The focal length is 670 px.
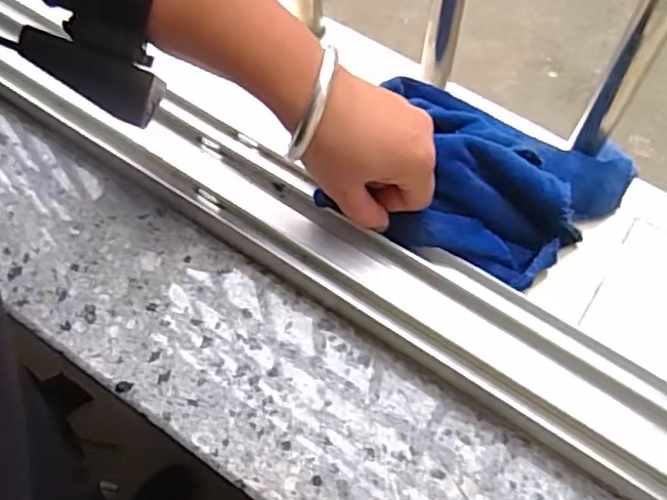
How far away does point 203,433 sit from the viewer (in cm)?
36.7

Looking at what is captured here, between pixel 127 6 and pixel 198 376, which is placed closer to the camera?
pixel 127 6

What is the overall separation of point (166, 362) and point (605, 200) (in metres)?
0.295

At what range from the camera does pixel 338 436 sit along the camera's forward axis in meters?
0.366

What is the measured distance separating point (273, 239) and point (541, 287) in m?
0.178

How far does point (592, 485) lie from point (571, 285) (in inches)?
5.23

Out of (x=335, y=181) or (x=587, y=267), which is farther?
(x=587, y=267)

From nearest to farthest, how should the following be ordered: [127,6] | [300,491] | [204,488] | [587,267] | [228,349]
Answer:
[127,6] < [300,491] < [228,349] < [587,267] < [204,488]

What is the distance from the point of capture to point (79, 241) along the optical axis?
42.1 centimetres

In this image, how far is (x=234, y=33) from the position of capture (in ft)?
1.061

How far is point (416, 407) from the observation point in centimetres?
37.3

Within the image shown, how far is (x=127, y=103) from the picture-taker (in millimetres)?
347

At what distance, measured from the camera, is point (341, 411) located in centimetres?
37.2

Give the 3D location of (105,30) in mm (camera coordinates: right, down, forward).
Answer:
(-116, -111, 341)

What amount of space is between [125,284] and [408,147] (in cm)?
18.9

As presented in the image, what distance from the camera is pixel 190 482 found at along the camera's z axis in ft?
3.679

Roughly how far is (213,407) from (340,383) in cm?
7.2

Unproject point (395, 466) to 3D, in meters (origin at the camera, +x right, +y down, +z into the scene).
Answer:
(0.033, 0.116, 0.358)

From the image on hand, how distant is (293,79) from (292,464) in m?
0.201

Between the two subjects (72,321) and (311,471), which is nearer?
(311,471)

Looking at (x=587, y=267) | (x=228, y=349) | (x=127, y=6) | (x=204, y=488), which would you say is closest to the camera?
(x=127, y=6)

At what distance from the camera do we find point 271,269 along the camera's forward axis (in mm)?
410

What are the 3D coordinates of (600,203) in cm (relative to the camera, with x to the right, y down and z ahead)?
(17.6, -3.1, 43.9)
